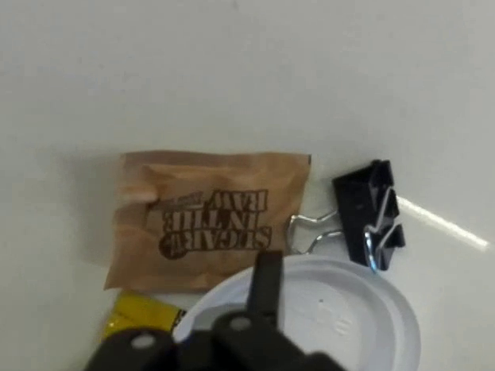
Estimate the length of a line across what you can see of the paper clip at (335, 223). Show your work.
Real size: about 3.9 cm
Edge pixels: (286, 233), (398, 212)
Size in the image = sqrt((398 - 286)^2 + (233 - 212)^2) = 114 px
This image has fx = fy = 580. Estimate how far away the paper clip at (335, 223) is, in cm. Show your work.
Distance from the camera = focal length * real size / size in the image = 580 * 3.9 / 114 = 19.8 cm
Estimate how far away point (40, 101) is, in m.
0.164
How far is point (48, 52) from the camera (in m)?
0.161
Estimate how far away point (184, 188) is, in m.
0.174
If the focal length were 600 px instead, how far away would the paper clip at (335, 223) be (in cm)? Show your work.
Distance from the camera = focal length * real size / size in the image = 600 * 3.9 / 114 = 20.5 cm
